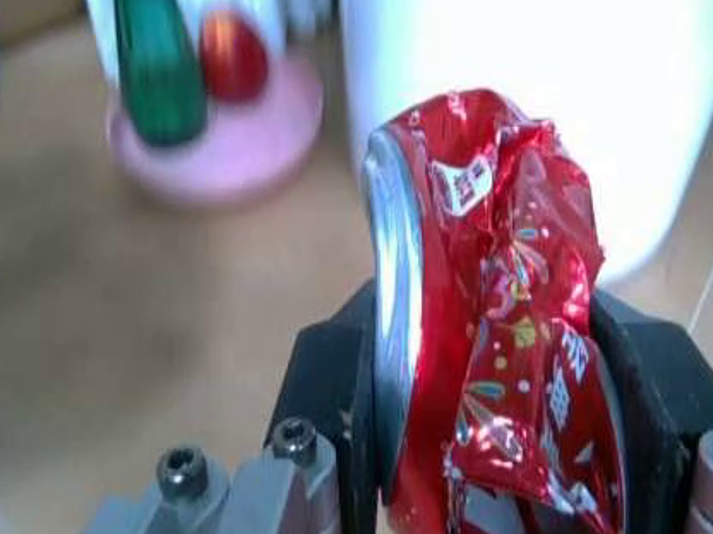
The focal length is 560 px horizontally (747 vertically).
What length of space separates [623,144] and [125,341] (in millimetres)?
310

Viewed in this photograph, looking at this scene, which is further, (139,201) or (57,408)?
(139,201)

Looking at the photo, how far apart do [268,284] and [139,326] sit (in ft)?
0.27

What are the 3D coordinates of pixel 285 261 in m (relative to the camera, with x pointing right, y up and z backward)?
(-0.046, 0.002, -0.377)

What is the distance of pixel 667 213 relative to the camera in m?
0.34

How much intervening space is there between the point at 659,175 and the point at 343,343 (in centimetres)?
28.0

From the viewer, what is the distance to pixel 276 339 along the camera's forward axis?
1.129ft

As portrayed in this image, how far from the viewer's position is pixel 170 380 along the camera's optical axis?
337 mm

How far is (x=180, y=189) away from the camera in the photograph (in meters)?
0.41

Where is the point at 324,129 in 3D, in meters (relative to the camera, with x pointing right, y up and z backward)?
(-0.023, 0.081, -0.447)

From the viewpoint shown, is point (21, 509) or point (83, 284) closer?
point (21, 509)

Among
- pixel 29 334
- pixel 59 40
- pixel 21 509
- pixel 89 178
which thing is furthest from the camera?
pixel 59 40

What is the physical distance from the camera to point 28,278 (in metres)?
0.39

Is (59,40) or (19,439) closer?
(19,439)

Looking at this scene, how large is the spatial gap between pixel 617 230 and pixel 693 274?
0.06 m

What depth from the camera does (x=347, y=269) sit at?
36.8 cm

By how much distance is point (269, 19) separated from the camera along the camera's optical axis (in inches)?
19.29

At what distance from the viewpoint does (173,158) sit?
16.78 inches

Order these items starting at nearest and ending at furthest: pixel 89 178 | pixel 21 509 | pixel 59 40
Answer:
pixel 21 509
pixel 89 178
pixel 59 40

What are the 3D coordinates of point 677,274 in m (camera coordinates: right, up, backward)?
(0.209, -0.003, -0.336)

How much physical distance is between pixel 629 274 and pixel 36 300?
1.270ft

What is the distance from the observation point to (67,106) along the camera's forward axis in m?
0.49

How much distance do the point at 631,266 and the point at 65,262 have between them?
0.38m
